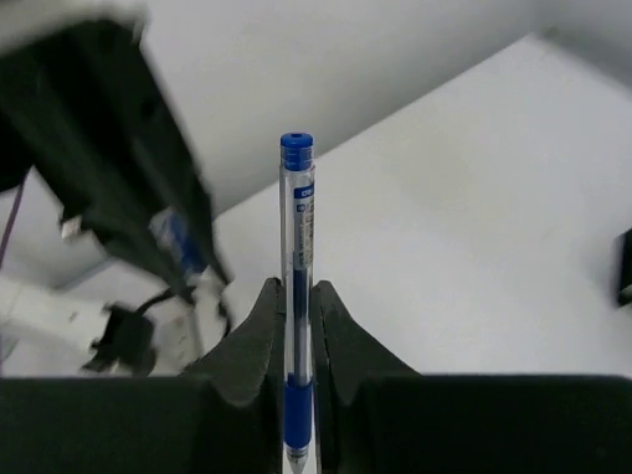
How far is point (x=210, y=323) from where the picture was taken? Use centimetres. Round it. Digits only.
71
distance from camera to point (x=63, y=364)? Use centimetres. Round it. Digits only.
78
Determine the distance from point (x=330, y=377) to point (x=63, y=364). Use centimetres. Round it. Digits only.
82
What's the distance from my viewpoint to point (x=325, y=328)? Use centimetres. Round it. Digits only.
10
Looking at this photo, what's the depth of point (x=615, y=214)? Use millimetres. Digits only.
560
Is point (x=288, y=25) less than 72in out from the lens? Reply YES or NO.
YES.
